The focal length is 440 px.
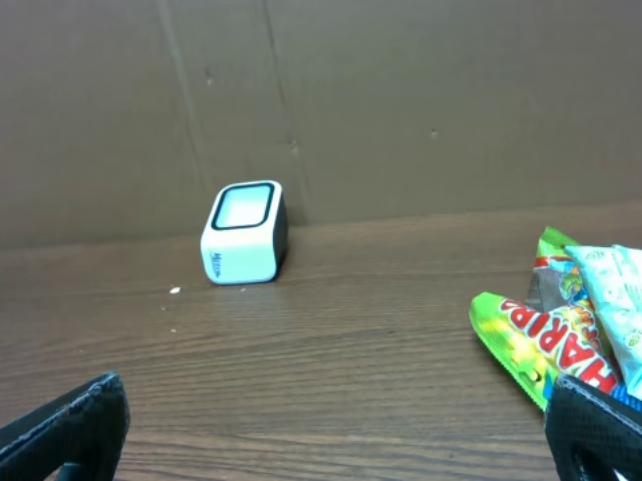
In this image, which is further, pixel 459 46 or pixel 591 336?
pixel 459 46

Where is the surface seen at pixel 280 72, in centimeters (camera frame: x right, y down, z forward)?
(-5.3, -22.1, 57.1)

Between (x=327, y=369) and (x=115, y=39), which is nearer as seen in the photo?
(x=327, y=369)

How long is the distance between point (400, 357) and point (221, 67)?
44.4cm

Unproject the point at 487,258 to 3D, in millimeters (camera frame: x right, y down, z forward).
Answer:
(189, 20, 484)

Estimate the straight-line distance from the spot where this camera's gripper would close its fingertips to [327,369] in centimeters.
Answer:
28.4

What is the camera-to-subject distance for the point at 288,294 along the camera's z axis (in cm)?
48.6

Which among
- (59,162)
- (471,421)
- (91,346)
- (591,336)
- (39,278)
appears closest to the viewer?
(591,336)

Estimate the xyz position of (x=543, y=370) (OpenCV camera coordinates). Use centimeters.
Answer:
(15.0, 8.8, 28.6)

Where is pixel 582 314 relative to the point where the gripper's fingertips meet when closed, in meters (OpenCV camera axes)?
(0.175, 0.016, 0.192)

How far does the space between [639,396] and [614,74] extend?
16.85 inches

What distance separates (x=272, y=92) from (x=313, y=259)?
233 mm

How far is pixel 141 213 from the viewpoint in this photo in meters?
0.705

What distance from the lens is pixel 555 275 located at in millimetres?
349

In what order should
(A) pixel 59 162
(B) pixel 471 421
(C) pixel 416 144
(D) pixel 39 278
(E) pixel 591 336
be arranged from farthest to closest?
(A) pixel 59 162 → (D) pixel 39 278 → (C) pixel 416 144 → (B) pixel 471 421 → (E) pixel 591 336

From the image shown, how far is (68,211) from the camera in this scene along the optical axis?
0.730 meters

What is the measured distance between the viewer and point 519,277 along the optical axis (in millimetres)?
439

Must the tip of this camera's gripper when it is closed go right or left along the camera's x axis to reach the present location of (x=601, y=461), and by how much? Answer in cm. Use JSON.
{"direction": "right", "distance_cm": 4.8}

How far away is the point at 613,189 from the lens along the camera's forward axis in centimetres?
55.0

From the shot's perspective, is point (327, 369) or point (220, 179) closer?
point (327, 369)

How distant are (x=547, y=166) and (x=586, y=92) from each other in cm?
9.7

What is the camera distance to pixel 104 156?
2.214ft

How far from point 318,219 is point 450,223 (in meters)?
0.191

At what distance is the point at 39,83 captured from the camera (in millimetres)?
644

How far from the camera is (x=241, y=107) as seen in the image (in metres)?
0.601

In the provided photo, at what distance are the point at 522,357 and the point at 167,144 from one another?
0.552 m

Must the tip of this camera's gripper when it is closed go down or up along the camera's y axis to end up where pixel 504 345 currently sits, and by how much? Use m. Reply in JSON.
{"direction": "down", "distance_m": 0.044}
